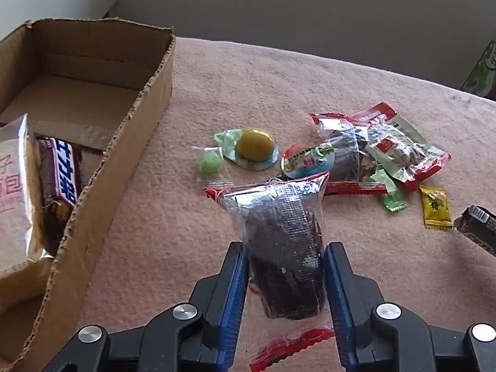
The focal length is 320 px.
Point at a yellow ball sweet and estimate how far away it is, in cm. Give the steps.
Position in the image: (256, 145)
Opposite edges: (240, 137), (272, 153)
Apparent size = sqrt((272 - 240)^2 + (153 - 137)^2) = 36 px
Real size: about 2.7 cm
Distance from the camera = focal length * real size / apparent size = 320 * 2.7 / 36 = 24.0 cm
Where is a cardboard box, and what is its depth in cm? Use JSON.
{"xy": [91, 84], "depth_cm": 25.1}
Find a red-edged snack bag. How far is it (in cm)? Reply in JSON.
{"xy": [276, 218], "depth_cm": 11.5}
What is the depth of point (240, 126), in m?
0.27
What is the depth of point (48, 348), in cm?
9.2
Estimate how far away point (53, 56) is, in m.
0.23
